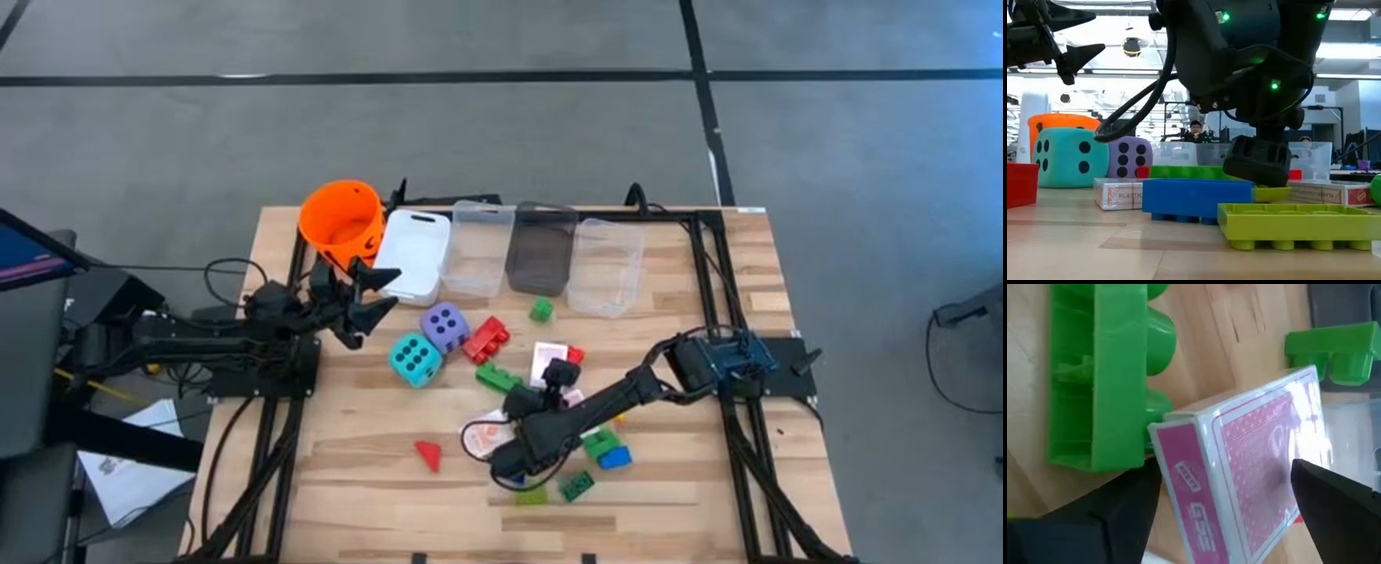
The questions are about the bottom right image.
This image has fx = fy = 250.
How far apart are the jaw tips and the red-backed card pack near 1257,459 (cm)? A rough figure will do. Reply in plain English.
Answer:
2 centimeters from the fingertips.
